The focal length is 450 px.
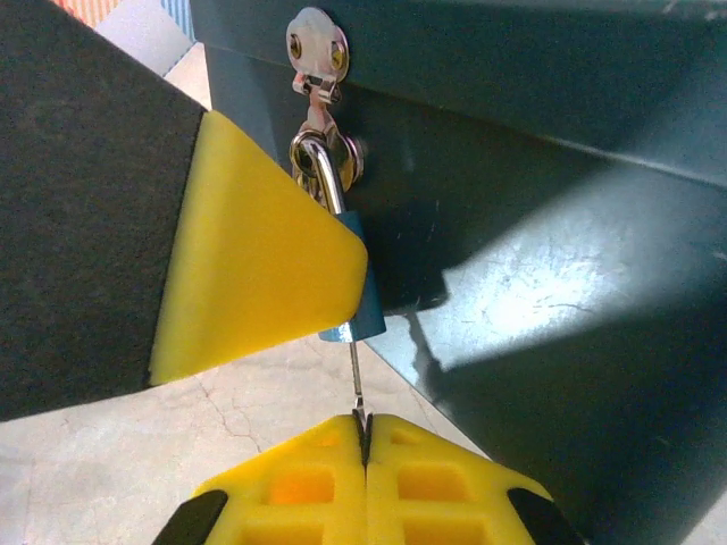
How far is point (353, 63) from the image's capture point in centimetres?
8.7

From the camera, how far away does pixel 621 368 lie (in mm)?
65

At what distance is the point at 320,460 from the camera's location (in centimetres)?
7.2

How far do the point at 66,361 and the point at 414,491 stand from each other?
0.179 feet

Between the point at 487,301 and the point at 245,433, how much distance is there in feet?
0.547

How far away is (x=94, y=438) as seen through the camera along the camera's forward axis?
10.32 inches

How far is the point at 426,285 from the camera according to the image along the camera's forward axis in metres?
0.093

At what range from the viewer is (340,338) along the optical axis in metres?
0.089

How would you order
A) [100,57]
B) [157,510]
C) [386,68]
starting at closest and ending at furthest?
[100,57], [386,68], [157,510]

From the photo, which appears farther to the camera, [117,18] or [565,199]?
[117,18]

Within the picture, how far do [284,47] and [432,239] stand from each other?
0.058 meters

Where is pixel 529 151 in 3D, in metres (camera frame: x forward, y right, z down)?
(0.066, 0.026, -0.018)

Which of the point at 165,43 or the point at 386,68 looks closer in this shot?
the point at 386,68

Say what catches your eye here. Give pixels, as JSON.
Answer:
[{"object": "key", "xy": [356, 380]}]

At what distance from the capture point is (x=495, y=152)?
0.071 m

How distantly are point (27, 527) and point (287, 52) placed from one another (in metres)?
0.297

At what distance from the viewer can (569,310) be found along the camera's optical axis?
0.226 ft

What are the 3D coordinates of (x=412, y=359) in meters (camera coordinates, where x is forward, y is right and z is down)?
(0.104, 0.013, 0.020)
